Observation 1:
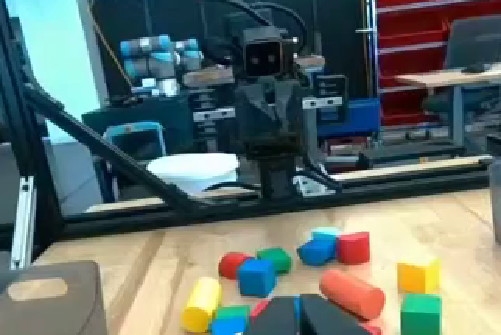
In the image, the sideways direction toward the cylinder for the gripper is right.
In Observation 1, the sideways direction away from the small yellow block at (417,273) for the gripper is left.
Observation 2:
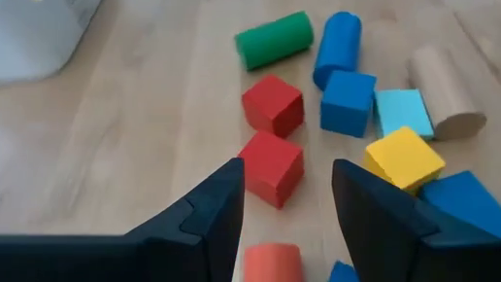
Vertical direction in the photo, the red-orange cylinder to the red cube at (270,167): up.
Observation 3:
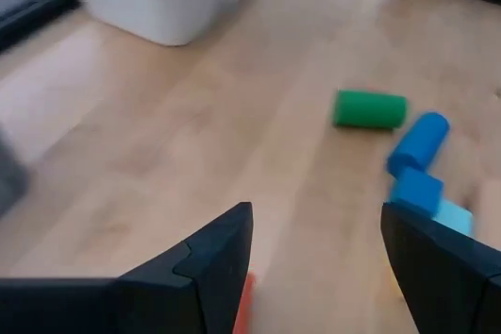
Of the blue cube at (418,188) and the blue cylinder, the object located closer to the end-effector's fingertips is the blue cube.
